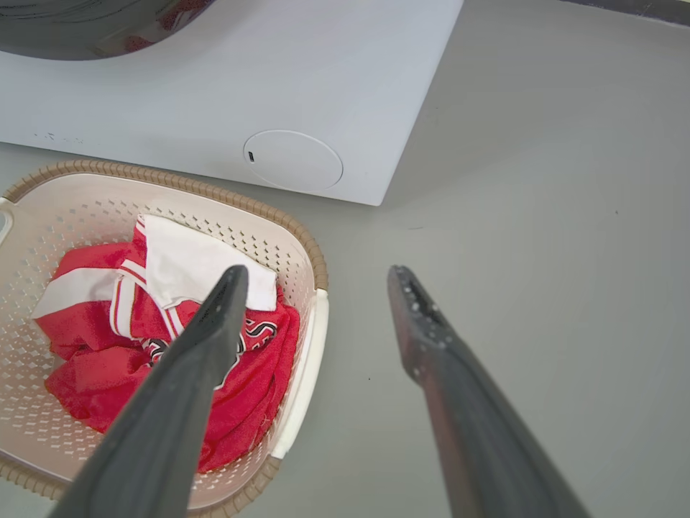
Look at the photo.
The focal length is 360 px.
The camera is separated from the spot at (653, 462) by 40.1 centimetres.
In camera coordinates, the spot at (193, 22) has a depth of 25.2 centimetres.
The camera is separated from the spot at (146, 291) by 33.5 centimetres.
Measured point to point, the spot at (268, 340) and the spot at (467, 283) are 25.8 centimetres apart.
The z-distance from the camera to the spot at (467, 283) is 46.2 centimetres.
